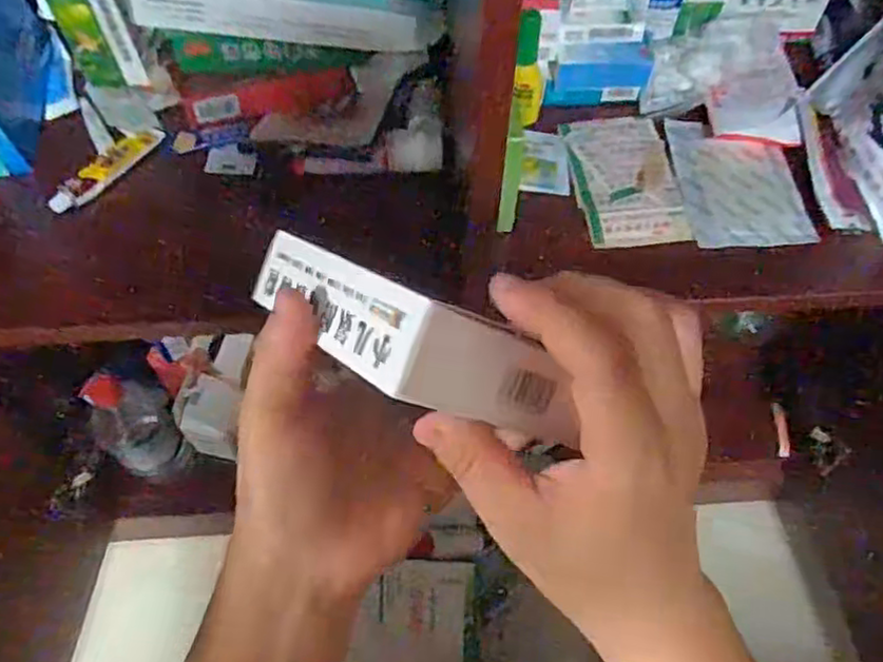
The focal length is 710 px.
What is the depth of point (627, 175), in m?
0.584
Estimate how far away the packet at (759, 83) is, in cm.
61.3
